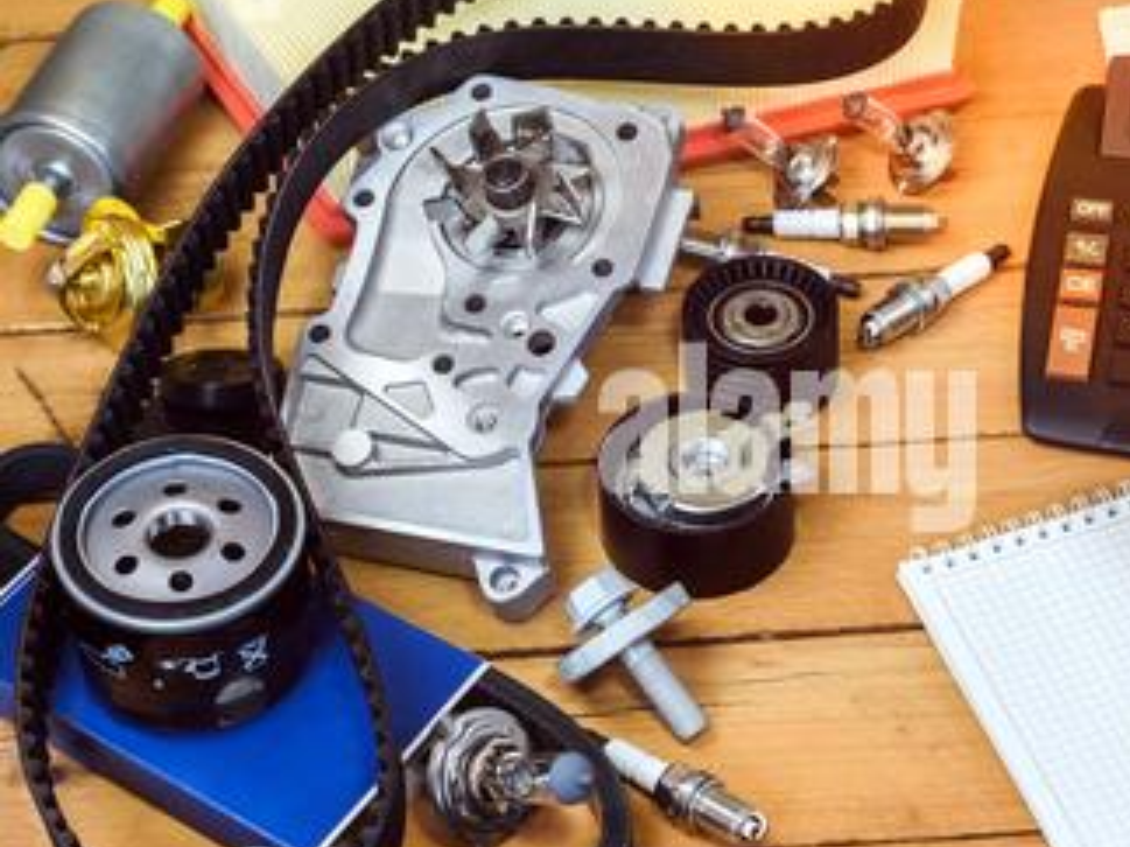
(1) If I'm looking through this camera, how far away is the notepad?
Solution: Around 44.6 inches.
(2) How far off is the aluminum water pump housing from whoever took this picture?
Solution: Around 47.2 inches.
